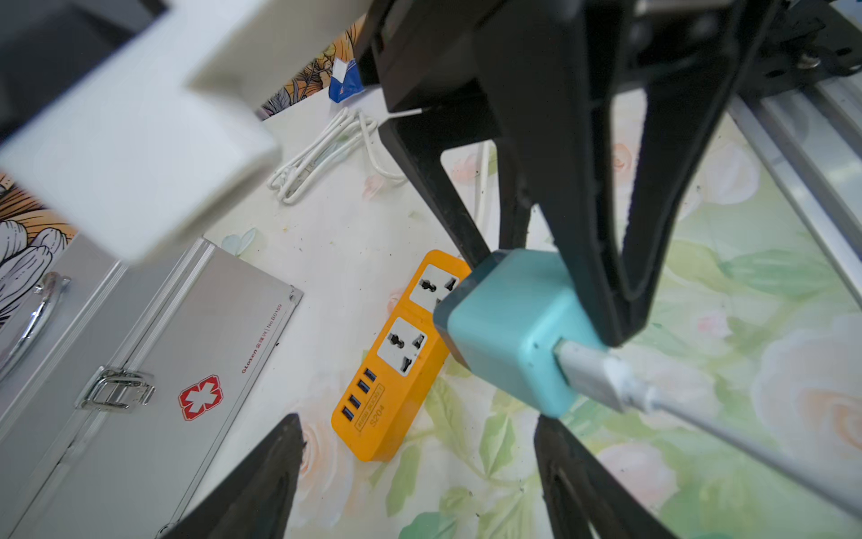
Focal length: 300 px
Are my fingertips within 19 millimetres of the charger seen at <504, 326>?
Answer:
No
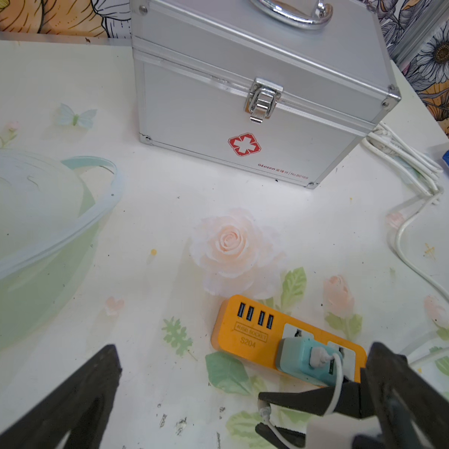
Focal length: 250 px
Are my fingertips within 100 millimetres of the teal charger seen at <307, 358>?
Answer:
No
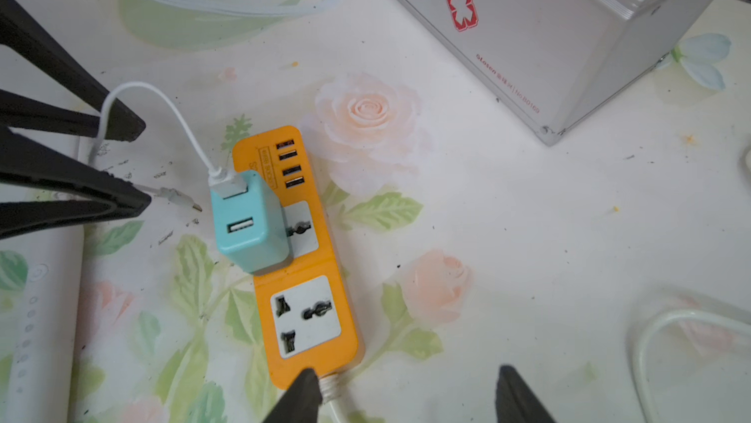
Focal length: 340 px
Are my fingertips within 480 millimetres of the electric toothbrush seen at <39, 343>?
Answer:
Yes
